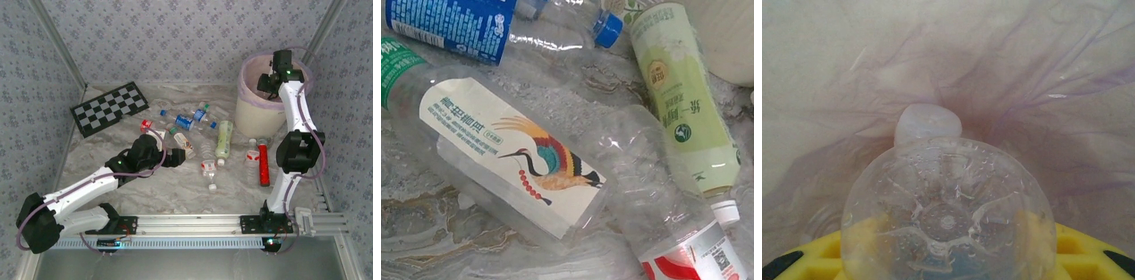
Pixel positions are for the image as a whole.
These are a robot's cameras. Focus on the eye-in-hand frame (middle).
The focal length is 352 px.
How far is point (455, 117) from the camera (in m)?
0.21
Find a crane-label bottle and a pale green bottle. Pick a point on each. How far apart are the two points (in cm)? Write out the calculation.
Crane-label bottle: pixel (504, 154), depth ~ 20.7 cm
Pale green bottle: pixel (677, 104), depth ~ 31.2 cm
Gap in the image plane ~ 13.2 cm
Depth gap = 31.2 - 20.7 = 10.5 cm
Total distance = sqrt(gap in the image plane**2 + depth gap**2) = sqrt(13.2**2 + 10.5**2) = 16.9 cm
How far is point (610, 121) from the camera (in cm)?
26.0
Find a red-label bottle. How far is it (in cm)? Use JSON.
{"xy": [693, 272], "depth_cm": 23.9}
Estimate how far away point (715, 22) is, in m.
0.38
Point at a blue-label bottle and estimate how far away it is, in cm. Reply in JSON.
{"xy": [449, 14], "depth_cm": 23.5}
